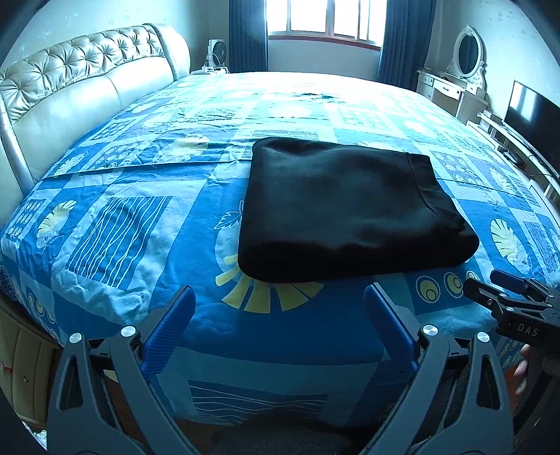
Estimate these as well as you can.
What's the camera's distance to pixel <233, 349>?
It's about 16.4 cm away.

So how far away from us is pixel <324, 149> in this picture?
Approximately 29.9 cm.

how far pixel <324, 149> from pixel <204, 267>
I'd say 22.8 cm.

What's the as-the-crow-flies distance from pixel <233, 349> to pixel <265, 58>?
Approximately 298.5 cm.

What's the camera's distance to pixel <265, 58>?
Its depth is about 212.3 cm.

